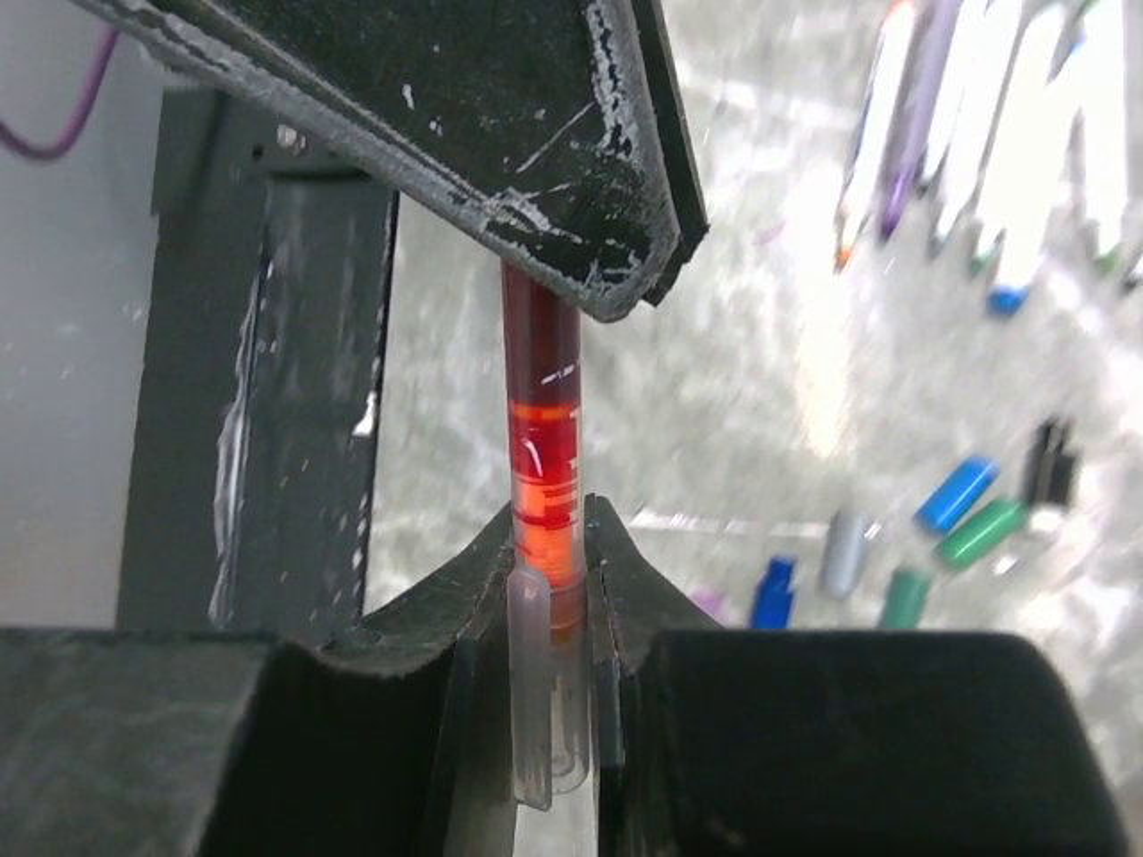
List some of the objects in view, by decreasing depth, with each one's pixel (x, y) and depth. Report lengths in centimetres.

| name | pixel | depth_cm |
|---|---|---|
| orange marker | [888, 68] | 28.4 |
| purple marker | [933, 52] | 28.2 |
| green marker | [984, 257] | 27.2 |
| green marker | [1104, 97] | 26.7 |
| blue marker | [1038, 172] | 26.6 |
| blue marker cap | [1004, 300] | 26.4 |
| gray marker | [845, 556] | 26.3 |
| blue marker cap | [774, 599] | 26.3 |
| green marker | [908, 593] | 25.8 |
| blue marker cap | [942, 513] | 25.8 |
| green marker | [1002, 518] | 25.3 |
| orange marker | [542, 329] | 8.9 |

